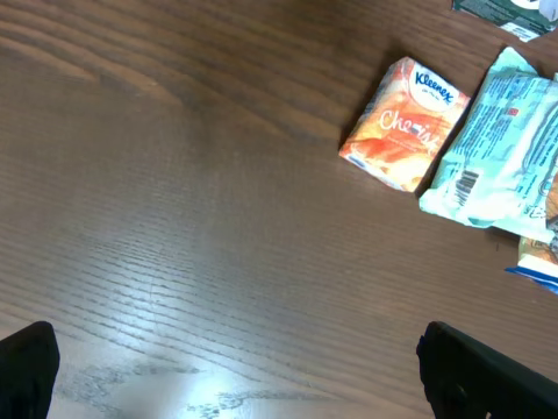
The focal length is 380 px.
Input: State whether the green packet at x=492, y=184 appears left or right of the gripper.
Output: That's right.
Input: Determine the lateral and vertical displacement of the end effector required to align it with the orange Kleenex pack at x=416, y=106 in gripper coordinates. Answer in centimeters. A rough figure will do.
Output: You'd move 12 cm right and 3 cm up.
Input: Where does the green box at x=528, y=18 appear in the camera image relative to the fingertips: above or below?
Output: The green box at x=528, y=18 appears above the fingertips in the camera image.
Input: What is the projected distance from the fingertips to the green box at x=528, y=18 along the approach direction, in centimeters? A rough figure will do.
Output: 21 cm more.
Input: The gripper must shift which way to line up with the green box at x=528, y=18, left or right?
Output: Looks like right.
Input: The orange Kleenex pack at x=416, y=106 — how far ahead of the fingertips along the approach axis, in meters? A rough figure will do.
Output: Something like 0.17 m.
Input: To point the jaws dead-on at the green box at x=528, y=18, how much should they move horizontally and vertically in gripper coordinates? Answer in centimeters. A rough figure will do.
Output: Move 20 cm right and 8 cm up.
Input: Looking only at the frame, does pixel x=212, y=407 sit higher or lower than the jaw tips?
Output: In the frame, pixel x=212, y=407 appears lower than the jaw tips.
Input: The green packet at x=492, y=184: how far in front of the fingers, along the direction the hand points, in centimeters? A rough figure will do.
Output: The green packet at x=492, y=184: 15 cm.
